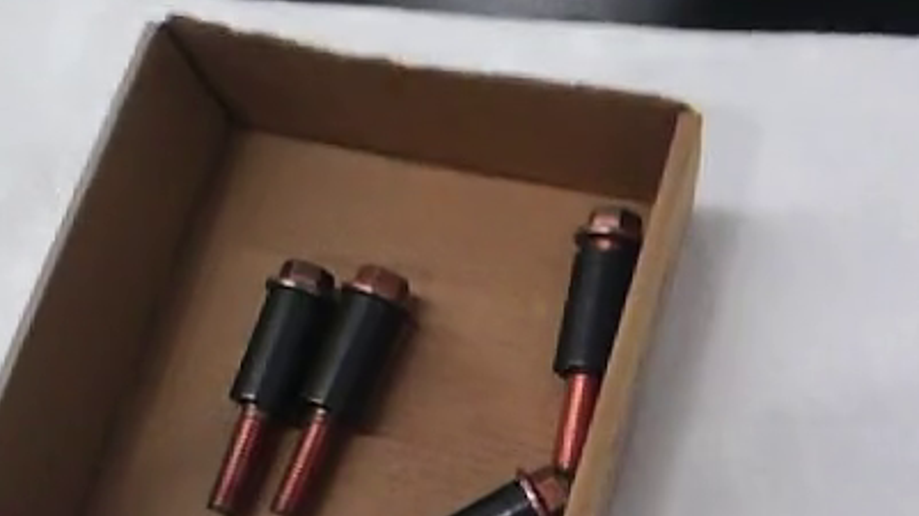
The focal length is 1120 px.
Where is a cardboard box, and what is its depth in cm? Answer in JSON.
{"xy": [250, 152], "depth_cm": 36.0}
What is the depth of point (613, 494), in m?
0.308
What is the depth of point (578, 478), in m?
0.265
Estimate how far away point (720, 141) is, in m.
0.345
